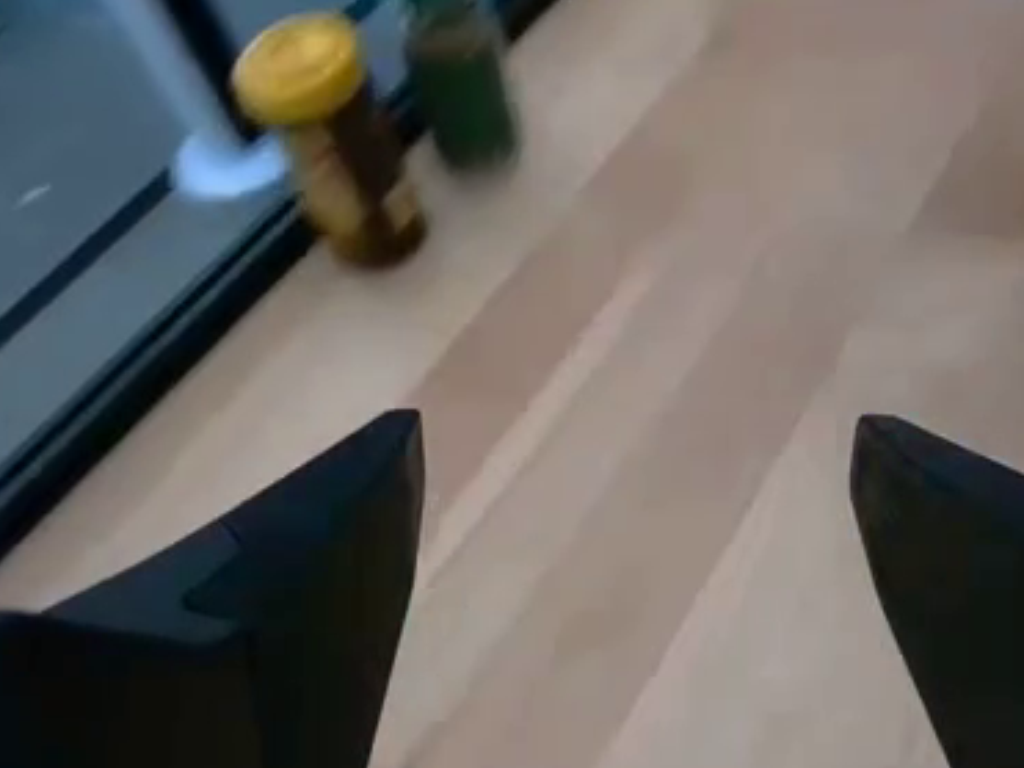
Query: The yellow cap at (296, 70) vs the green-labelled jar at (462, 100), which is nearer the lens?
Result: the yellow cap
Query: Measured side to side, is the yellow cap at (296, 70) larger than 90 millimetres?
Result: no
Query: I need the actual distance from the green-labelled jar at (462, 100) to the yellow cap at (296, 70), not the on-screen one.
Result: 9.1 centimetres
